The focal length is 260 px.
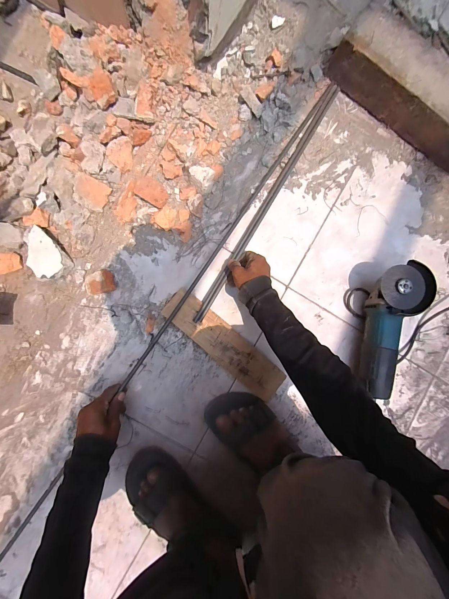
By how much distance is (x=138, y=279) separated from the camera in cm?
52.9

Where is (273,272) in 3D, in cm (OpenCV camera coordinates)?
(10.7, -5.9, 55.4)

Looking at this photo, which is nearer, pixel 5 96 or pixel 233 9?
pixel 233 9

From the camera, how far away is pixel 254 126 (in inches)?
21.75

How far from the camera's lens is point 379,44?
1.631ft

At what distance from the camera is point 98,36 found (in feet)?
1.76

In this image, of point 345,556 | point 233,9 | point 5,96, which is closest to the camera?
point 345,556

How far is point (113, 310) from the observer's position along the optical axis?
1.709 ft

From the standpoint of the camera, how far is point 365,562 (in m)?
0.14

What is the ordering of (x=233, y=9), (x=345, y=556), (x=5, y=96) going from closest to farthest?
(x=345, y=556) < (x=233, y=9) < (x=5, y=96)

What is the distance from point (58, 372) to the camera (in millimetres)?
506

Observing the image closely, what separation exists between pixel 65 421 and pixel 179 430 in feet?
0.74

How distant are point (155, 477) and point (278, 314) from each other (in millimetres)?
394

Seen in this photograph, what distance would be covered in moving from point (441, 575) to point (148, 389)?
469mm

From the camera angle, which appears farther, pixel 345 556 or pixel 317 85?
pixel 317 85

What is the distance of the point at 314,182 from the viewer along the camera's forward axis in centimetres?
56.9

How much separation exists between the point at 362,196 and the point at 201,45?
437 millimetres

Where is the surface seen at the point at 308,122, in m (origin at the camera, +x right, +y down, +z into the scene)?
(0.185, -0.392, 0.566)

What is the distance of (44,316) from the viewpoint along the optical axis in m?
0.51

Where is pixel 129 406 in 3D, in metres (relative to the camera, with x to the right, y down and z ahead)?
(-0.193, 0.217, 0.517)

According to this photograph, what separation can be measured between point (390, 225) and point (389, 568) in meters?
0.61

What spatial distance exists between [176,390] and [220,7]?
2.279ft
